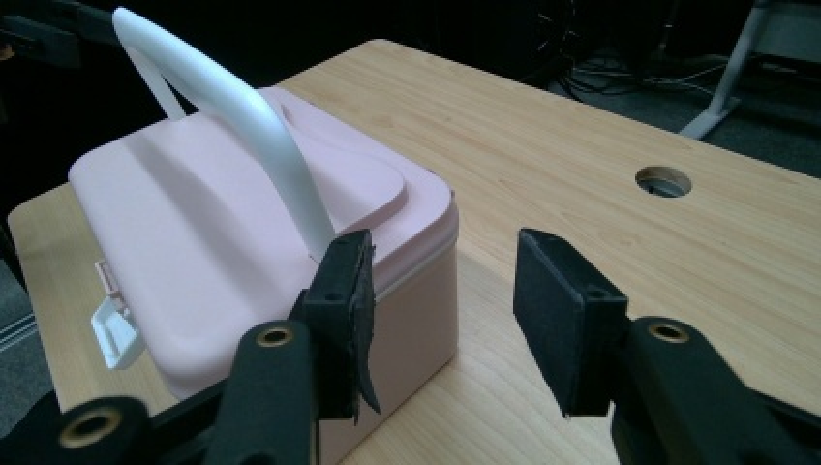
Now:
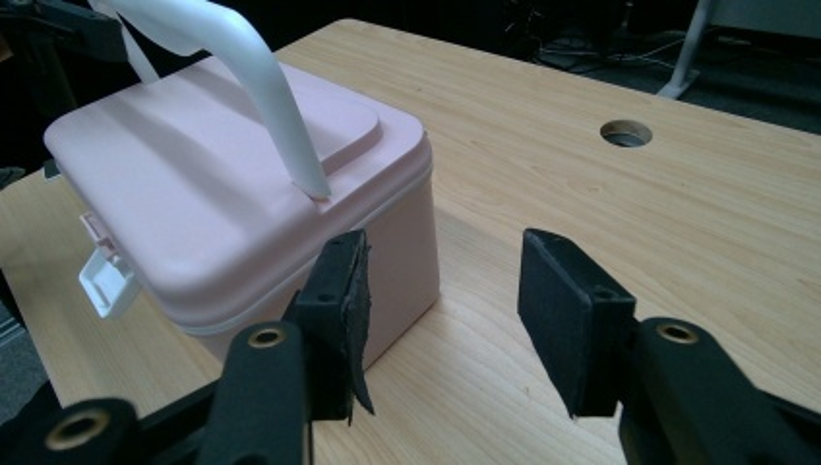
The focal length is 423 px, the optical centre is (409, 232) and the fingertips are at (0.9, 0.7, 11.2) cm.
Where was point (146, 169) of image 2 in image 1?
[162, 222]
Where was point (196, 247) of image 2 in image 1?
[204, 323]
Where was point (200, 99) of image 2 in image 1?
[225, 145]
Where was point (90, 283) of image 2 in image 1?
[101, 327]
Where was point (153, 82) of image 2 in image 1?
[180, 119]
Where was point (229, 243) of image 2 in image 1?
[238, 321]
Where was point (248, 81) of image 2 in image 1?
[265, 160]
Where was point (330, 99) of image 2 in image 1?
[354, 154]
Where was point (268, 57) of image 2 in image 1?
[285, 138]
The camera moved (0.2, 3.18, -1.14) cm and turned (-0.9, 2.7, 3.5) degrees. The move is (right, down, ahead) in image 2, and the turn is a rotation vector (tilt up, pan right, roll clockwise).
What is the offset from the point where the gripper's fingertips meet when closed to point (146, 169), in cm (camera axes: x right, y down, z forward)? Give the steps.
Match in image 1: (162, 222)
Lens distortion: small
Without the rotation = (162, 222) rotated by (0.9, -2.7, -3.5) degrees = (134, 231)
Shift in y = 231 - 169 = 62 px
Pixels from centre = 231 - 232 = -1 px
Depth = (focal length * move down - pixels from centre * move ahead) / shift = (423 * 3.18 - (-1) * (-1.14)) / 62 = (1345.14 - 1.14) / 62 = 1344 / 62 = 21.7 cm
Right of the camera: about -13.6 cm
Down from the camera: about -3.3 cm
From the fingertips = (right, down, depth) - fingertips = (-13.6, -3.3, 21.7) - (0.9, 0.7, 11.2) = (-14.5, -4.0, 10.5) cm
If I closed now, would that point be between the fingertips? no
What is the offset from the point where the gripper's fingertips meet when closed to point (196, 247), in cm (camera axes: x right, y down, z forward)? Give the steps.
Match in image 1: (204, 323)
Lens distortion: small
Without the rotation = (204, 323) rotated by (0.9, -2.7, -3.5) degrees = (186, 331)
Shift in y = 331 - 247 = 84 px
Pixels from centre = 331 - 232 = 99 px
Depth = (focal length * move down - pixels from centre * move ahead) / shift = (423 * 3.18 - 99 * (-1.14)) / 84 = (1345.14 - (-112.86)) / 84 = 1458 / 84 = 17.4 cm
Right of the camera = (x - centre x) * depth / focal length = (196 - 409) * 17.4 / 423 = -8.8 cm
Down from the camera = (y - centre y) * depth / focal length = (247 - 232) * 17.4 / 423 = 0.6 cm
From the fingertips = (right, down, depth) - fingertips = (-8.8, 0.6, 17.4) - (0.9, 0.7, 11.2) = (-9.7, -0.1, 6.2) cm
If I closed now, would that point be between the fingertips? no
